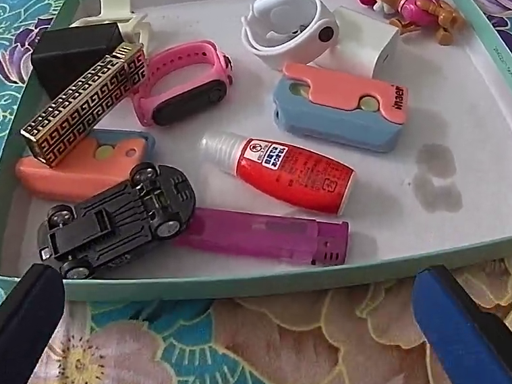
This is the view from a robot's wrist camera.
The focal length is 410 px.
**Question:** What's the minimum gripper opening that fits around the red glue bottle located at column 291, row 174?
**Answer:** roughly 2.5 cm

**Question:** Check which of the pink watch located at column 205, row 92 and the purple bar located at column 303, row 241 is farther from the camera.
**Answer:** the pink watch

**Question:** Work out how far the red glue bottle located at column 291, row 174 is from the camera's viewpoint.
**Answer:** roughly 18.1 cm

